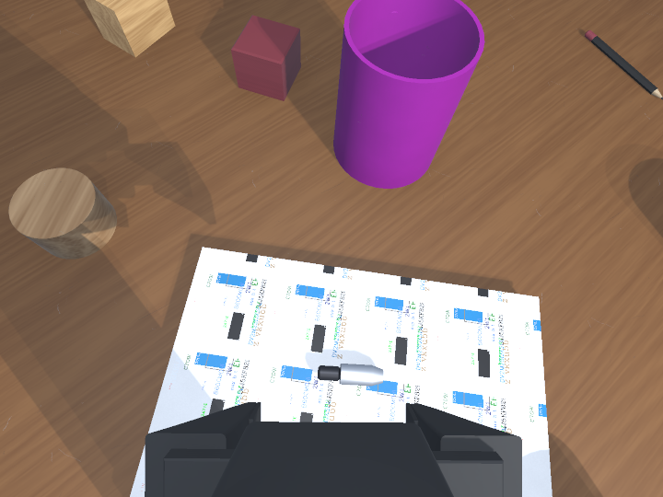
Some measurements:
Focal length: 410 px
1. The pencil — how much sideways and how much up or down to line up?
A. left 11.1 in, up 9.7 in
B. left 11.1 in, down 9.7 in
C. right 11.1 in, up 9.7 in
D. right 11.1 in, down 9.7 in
C.
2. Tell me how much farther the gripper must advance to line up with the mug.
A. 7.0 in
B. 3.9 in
B.
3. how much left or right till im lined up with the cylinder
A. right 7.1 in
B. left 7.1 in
B.
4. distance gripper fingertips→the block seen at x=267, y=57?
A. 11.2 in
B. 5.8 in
A.
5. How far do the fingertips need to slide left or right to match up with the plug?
Right 0.4 in
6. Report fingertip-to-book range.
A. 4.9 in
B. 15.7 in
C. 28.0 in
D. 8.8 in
A.
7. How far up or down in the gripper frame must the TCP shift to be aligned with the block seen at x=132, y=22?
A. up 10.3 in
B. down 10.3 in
A.
